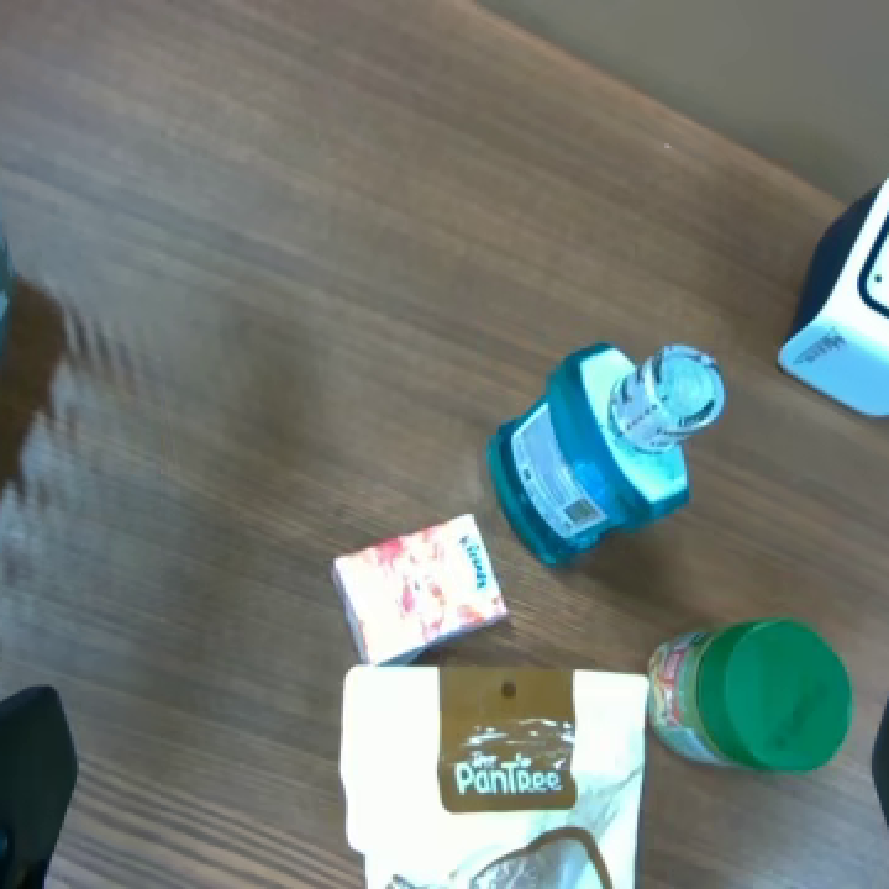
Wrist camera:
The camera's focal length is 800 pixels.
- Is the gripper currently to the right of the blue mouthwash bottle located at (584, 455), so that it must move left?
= nope
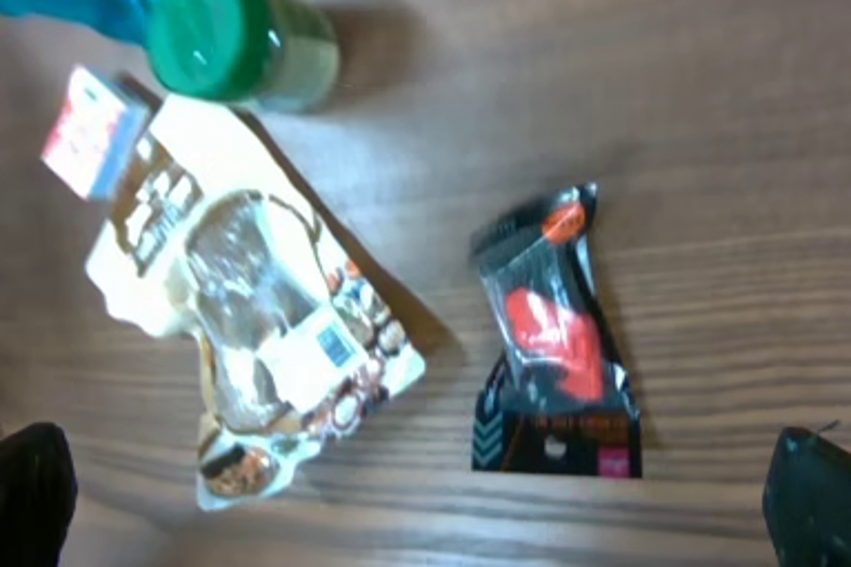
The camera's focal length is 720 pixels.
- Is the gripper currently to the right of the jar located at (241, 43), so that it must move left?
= yep
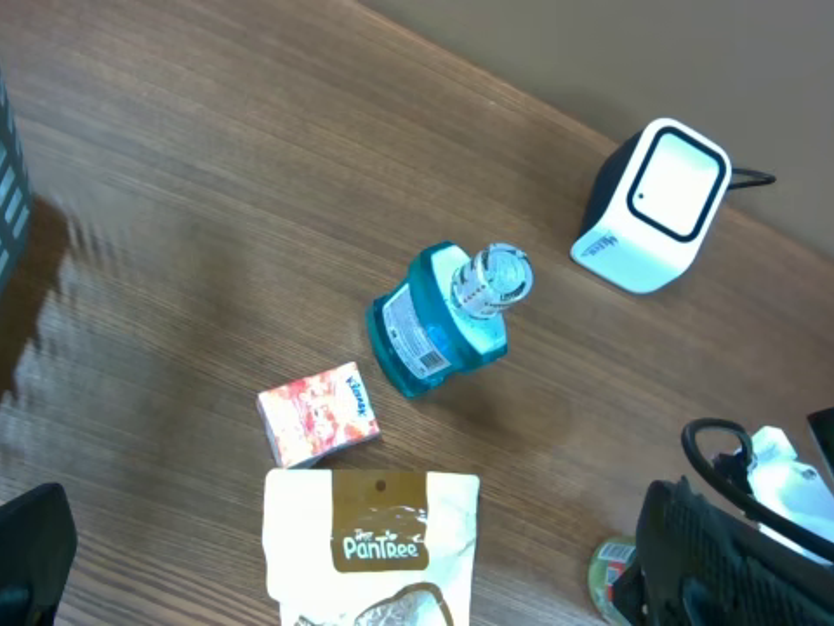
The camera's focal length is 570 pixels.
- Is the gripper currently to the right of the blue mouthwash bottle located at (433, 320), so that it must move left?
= nope
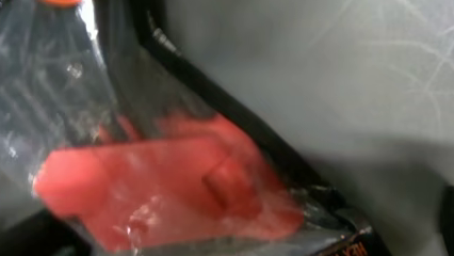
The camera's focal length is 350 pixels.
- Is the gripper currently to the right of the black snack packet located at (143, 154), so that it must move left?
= yep
